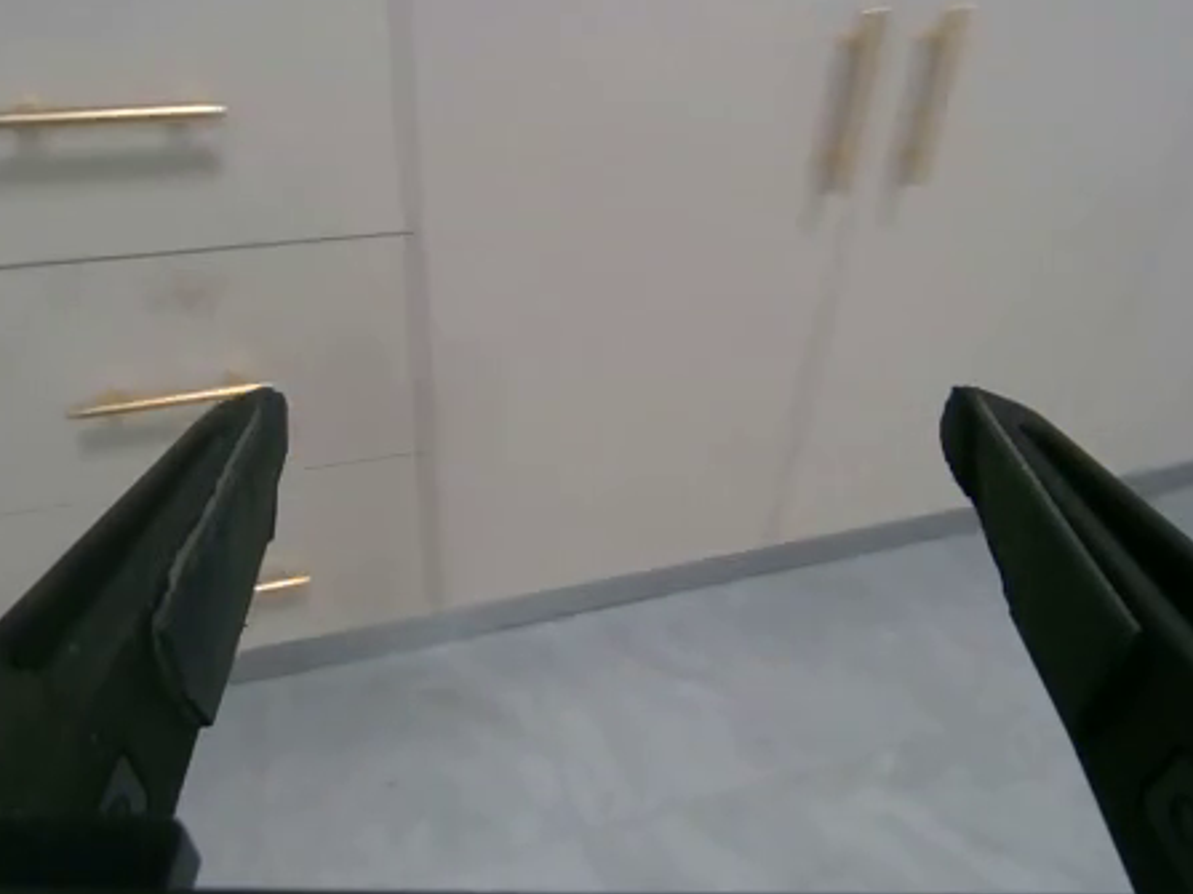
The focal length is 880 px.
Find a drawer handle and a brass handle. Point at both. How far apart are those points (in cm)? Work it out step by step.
Drawer handle: pixel (113, 404), depth ≈ 73.6 cm
Brass handle: pixel (943, 41), depth ≈ 79.3 cm
Gap across the image ≈ 80.2 cm
Depth gap = 79.3 − 73.6 = 5.7 cm
Distance = √(gap across the image² + depth gap²) = √(80.2² + 5.7²) = 80.4 cm
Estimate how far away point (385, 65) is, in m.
0.655
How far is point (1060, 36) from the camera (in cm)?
82.7
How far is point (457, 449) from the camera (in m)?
0.900
